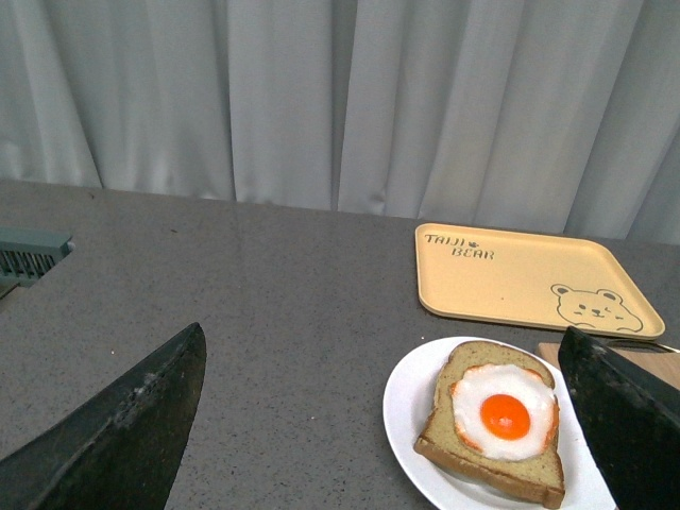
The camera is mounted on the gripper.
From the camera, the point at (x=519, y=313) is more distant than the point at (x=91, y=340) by 82 mm.
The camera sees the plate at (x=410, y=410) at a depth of 385 mm.
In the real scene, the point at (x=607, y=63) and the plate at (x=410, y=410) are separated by 556 mm, point to point.
